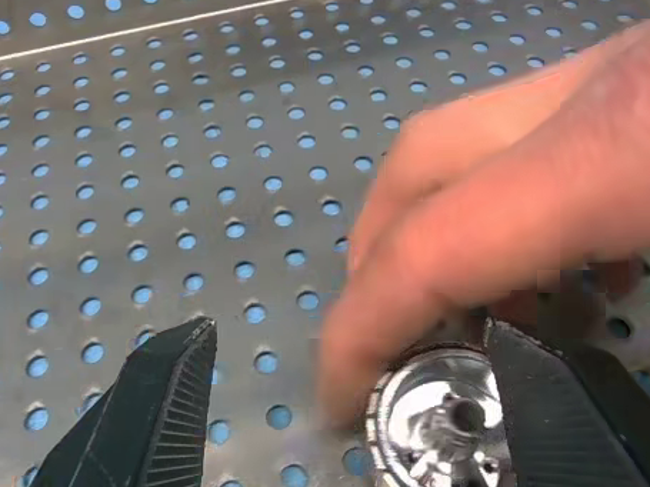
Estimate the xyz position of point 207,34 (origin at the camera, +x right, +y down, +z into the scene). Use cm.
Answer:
(-5.8, -10.3, 27.8)

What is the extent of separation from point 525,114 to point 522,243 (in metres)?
0.031

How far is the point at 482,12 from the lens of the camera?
287 mm

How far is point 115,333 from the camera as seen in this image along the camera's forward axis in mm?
180

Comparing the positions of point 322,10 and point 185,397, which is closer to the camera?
point 185,397

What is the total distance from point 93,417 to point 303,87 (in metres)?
0.208

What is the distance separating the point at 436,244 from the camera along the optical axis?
0.101 m

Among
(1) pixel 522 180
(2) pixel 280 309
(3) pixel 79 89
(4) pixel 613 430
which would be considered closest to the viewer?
(4) pixel 613 430

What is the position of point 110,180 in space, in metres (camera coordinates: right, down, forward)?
(-0.086, -0.025, 0.220)

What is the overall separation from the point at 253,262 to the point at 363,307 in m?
0.086

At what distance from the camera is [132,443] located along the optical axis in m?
0.062

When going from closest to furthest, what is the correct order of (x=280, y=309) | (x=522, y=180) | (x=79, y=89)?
(x=522, y=180) → (x=280, y=309) → (x=79, y=89)

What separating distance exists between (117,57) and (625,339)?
0.798 feet

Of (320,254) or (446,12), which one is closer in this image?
(320,254)

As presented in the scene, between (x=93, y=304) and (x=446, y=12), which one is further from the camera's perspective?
(x=446, y=12)

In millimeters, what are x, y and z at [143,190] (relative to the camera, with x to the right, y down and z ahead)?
(-71, -21, 217)

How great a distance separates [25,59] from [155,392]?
260 mm

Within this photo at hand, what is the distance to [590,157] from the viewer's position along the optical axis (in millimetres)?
83

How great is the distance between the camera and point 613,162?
8.1 cm

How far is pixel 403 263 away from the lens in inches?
4.22

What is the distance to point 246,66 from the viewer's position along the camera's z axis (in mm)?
263

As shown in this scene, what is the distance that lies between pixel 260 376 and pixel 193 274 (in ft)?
0.150

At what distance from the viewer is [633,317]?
18.7 centimetres
